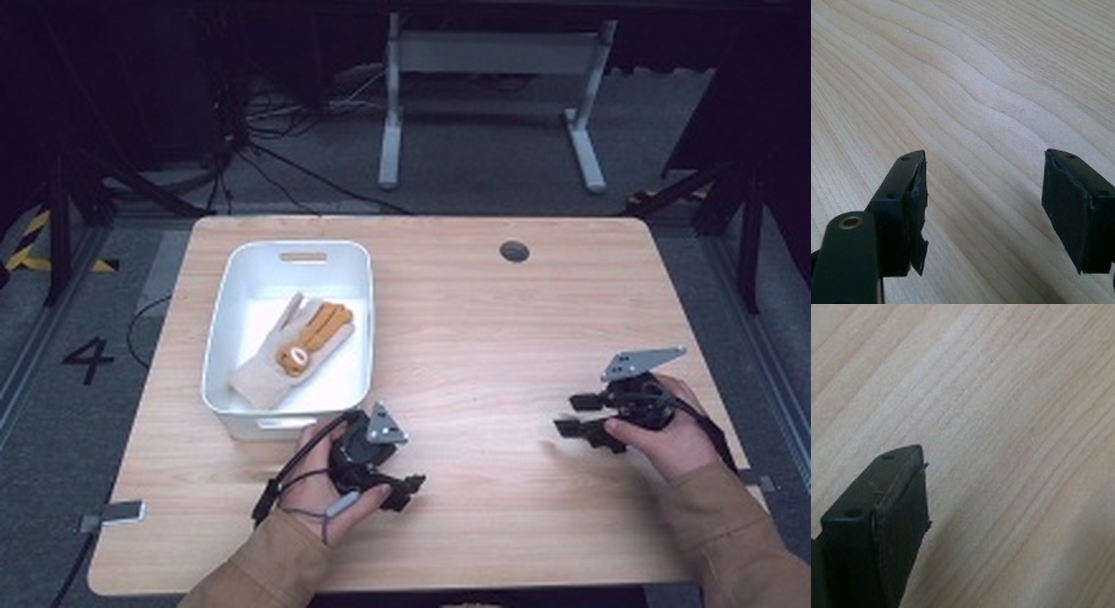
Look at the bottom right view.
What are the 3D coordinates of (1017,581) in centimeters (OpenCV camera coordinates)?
(1.5, 3.5, 10.8)

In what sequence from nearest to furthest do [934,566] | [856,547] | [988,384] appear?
[856,547], [934,566], [988,384]

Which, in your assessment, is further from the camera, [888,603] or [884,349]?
[884,349]

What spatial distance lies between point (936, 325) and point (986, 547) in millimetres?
80

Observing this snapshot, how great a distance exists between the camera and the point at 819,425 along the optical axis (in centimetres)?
13.1

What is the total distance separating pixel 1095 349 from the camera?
0.14m

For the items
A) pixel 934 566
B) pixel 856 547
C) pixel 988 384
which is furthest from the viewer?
pixel 988 384

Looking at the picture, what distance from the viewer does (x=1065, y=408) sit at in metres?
0.13

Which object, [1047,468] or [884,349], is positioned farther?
[884,349]

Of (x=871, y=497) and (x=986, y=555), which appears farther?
(x=986, y=555)

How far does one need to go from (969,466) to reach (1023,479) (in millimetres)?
17

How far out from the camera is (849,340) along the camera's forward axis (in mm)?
144

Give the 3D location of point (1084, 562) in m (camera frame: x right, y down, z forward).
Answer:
(0.034, 0.030, 0.109)

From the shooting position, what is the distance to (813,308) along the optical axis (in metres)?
0.15

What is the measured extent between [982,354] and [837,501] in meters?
0.08

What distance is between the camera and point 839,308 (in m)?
0.15

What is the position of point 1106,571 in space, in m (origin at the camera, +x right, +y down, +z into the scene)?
(0.040, 0.033, 0.107)

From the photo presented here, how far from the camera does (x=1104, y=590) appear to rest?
105mm

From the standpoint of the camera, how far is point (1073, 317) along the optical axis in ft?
0.47

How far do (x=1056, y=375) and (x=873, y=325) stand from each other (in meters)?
0.07

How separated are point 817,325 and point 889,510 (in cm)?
9.6

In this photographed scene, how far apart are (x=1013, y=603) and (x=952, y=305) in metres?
0.10

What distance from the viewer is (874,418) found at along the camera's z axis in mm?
131
